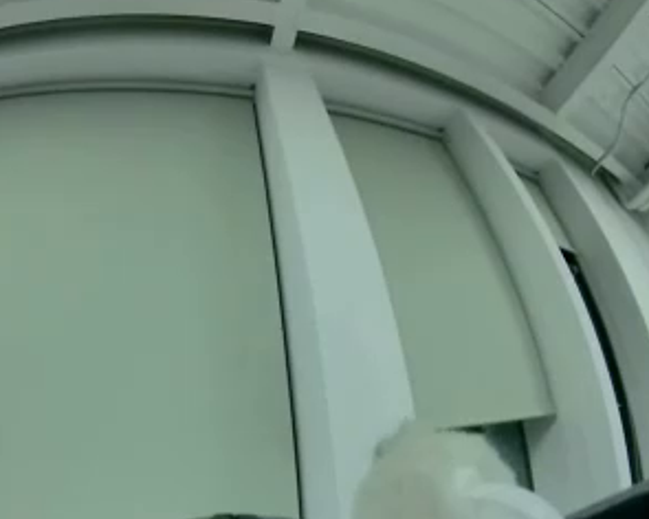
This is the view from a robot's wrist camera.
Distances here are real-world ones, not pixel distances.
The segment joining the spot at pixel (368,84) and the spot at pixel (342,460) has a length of 6 feet.
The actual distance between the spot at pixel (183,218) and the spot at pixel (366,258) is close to 2 feet.
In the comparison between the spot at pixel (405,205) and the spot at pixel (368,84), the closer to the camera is the spot at pixel (405,205).
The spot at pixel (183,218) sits 3 feet from the camera.
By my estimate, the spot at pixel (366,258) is 3 feet from the camera.
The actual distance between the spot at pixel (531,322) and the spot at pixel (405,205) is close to 2 feet.
